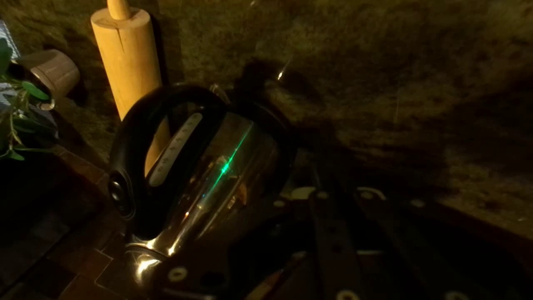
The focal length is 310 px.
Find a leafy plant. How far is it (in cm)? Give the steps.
Location: (19, 119)
Opposite edges: (6, 99), (49, 99)
Apparent size = 49 - 6 = 43 px
Actual size ≈ 6.0 cm
Distance = focal length × actual size / apparent size = 310 × 6.0 / 43 = 43.3 cm
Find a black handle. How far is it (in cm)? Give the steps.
Location: (143, 203)
Opposite edges: (120, 213), (192, 85)
Apparent size = √((192 - 120)² + (213 - 85)²) = 147 px
Actual size ≈ 13.5 cm
Distance = focal length × actual size / apparent size = 310 × 13.5 / 147 = 28.5 cm
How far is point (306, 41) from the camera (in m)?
0.32
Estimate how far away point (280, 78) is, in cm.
36.3
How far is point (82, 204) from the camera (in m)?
0.62
